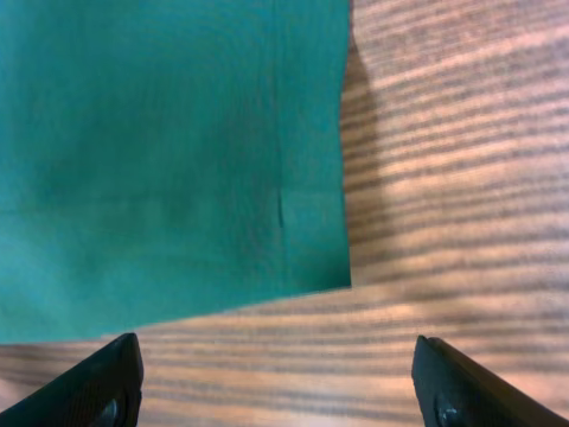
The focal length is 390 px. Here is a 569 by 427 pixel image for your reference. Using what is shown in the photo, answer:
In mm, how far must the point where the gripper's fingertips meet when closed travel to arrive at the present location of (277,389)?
92

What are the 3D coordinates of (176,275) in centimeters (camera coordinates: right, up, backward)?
(-4.7, -2.7, -16.8)

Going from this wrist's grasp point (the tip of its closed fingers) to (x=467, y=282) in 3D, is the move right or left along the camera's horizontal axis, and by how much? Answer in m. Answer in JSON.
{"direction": "right", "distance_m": 0.058}

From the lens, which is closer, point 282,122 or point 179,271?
point 282,122

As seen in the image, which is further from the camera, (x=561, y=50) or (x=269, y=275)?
(x=269, y=275)

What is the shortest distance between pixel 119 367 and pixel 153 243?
89 mm

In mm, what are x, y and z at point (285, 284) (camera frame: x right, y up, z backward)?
(0, -27, -149)

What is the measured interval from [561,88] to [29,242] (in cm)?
23.1

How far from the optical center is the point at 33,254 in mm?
201

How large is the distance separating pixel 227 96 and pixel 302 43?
0.03m

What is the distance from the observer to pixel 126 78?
0.14m

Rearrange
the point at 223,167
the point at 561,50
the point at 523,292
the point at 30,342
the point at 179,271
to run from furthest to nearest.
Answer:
1. the point at 30,342
2. the point at 179,271
3. the point at 223,167
4. the point at 523,292
5. the point at 561,50

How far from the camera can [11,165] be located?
0.18m

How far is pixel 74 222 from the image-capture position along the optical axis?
0.18 m

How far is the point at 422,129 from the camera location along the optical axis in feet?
0.36

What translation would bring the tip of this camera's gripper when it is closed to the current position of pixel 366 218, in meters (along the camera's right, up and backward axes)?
(0.027, 0.033, -0.032)

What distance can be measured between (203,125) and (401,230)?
0.248 feet

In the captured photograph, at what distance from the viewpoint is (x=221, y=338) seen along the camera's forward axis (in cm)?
17.6

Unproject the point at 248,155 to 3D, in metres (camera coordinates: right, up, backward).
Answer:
(-0.012, 0.020, -0.132)

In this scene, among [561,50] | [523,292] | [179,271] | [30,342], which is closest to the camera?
[561,50]

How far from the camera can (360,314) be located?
0.465 feet

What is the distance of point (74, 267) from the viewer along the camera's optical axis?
193 millimetres

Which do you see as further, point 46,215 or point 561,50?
point 46,215

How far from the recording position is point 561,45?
3.58 inches

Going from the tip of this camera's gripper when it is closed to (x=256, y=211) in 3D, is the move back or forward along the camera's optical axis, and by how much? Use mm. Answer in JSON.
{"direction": "forward", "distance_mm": 45}

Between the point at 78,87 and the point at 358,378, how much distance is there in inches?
6.24

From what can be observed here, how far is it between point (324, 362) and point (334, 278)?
0.138 ft
